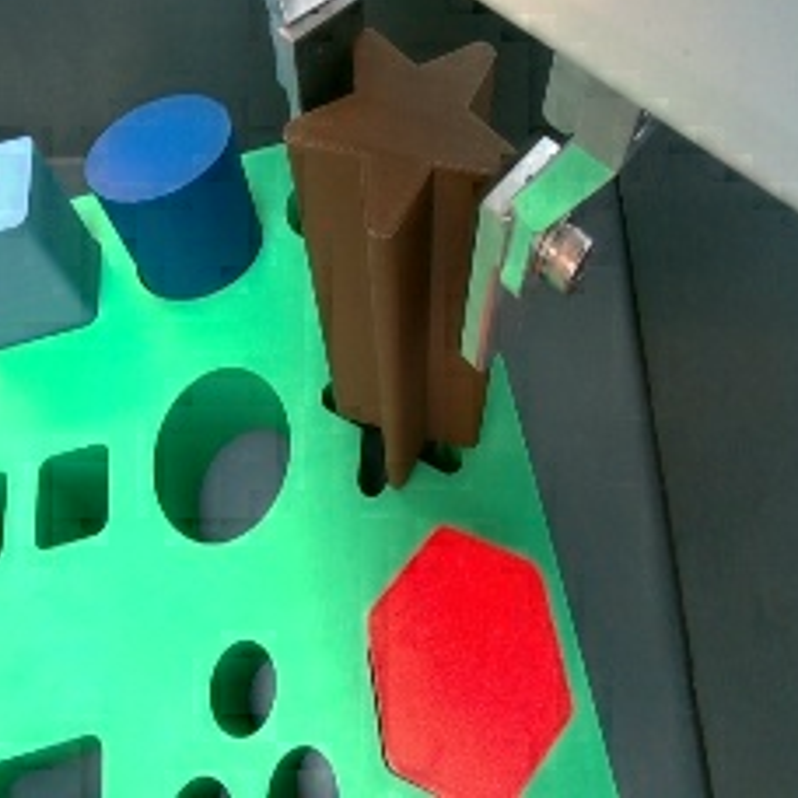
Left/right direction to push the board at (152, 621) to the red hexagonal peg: right.
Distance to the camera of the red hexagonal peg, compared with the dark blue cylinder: closer.
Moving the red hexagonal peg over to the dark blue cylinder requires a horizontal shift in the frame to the left.
